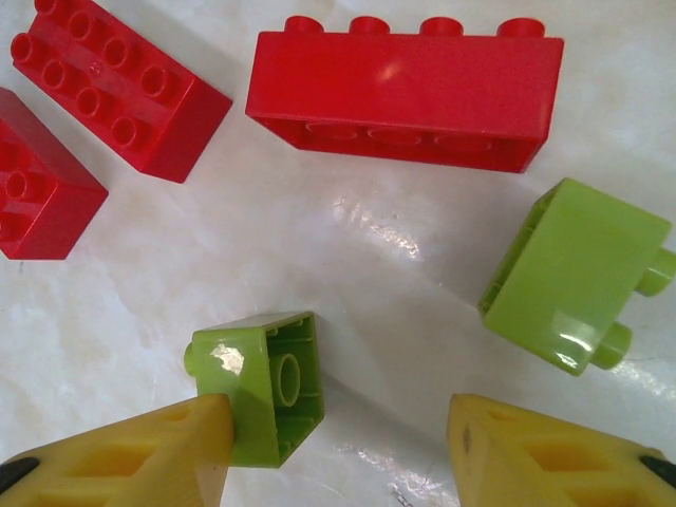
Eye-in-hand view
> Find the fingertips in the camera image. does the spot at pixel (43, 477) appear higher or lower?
In the camera image, the spot at pixel (43, 477) appears lower than the fingertips.
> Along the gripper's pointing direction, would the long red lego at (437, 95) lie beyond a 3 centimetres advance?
no
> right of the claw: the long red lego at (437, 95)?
yes
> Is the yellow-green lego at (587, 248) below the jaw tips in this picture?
No.
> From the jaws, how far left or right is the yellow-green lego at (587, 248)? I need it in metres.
It's 0.044 metres to the right.
